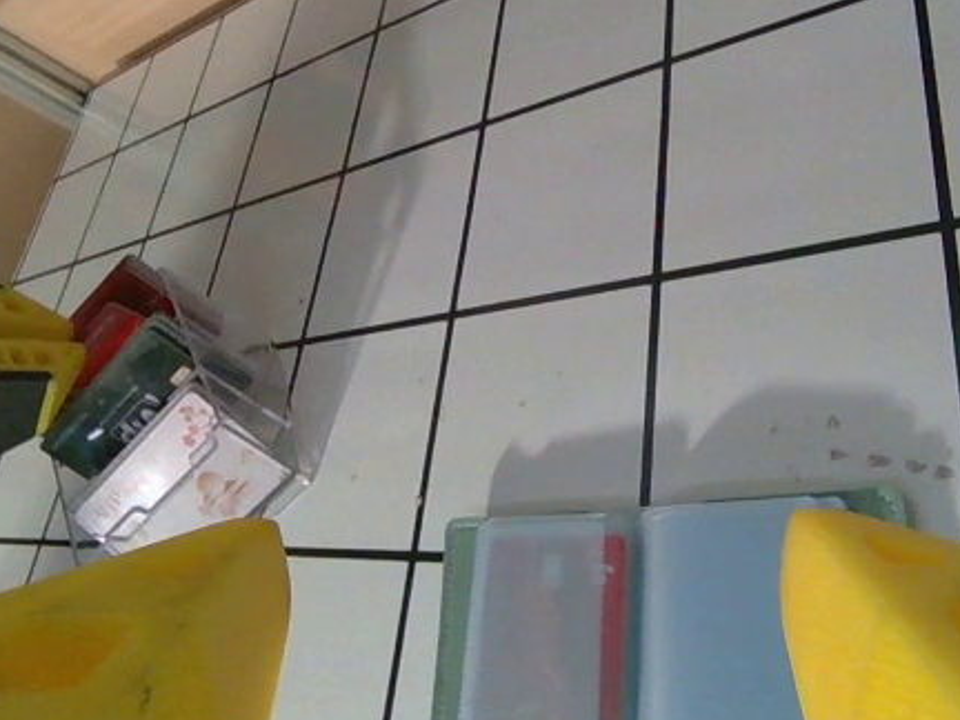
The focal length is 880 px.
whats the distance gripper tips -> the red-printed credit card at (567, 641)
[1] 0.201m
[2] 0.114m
[1] 0.201m
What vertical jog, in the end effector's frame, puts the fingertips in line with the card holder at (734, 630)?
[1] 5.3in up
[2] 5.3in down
[2] 5.3in down
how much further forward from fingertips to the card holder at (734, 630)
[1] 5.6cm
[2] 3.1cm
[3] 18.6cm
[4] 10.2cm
[4] 10.2cm
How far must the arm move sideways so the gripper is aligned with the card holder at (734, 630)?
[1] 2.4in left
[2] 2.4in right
[2] 2.4in right
